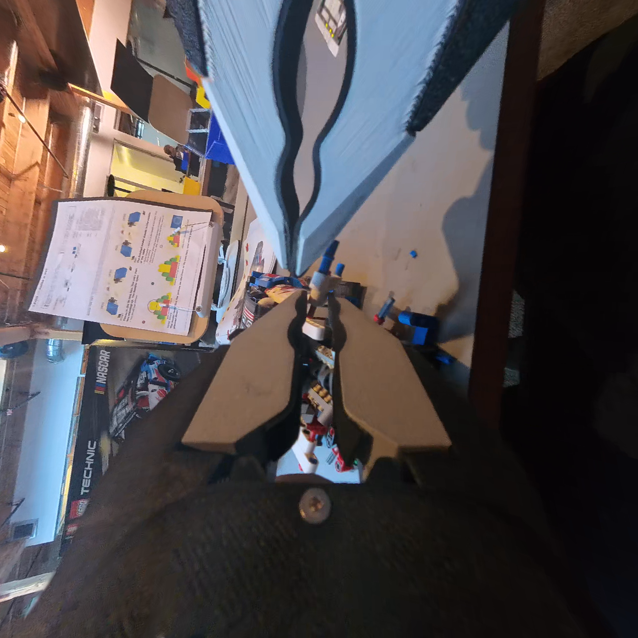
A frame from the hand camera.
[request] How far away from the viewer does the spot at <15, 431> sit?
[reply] 498.5 cm.
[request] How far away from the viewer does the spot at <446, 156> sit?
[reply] 16.4 cm.
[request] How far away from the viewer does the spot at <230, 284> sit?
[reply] 68.4 cm.
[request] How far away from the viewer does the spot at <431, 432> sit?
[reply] 6.7 cm.
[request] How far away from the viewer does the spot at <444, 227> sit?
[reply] 15.9 cm.
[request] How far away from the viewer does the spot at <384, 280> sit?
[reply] 19.7 cm.
